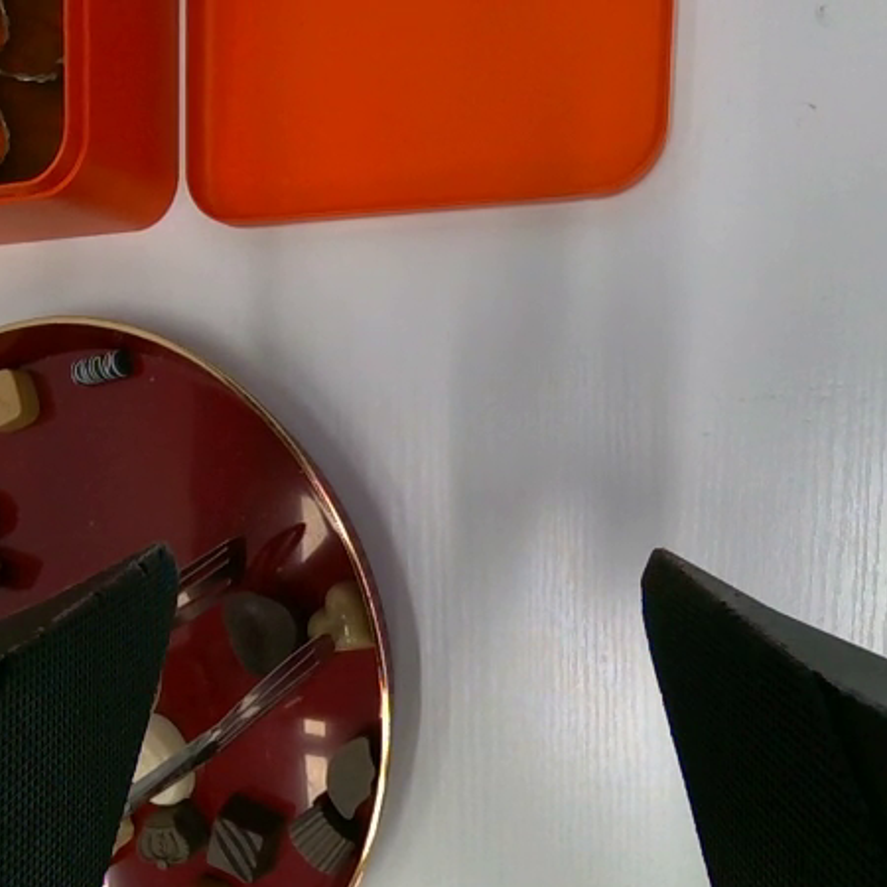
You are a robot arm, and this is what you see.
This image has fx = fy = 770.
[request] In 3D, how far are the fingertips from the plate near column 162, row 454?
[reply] 20.9 centimeters.
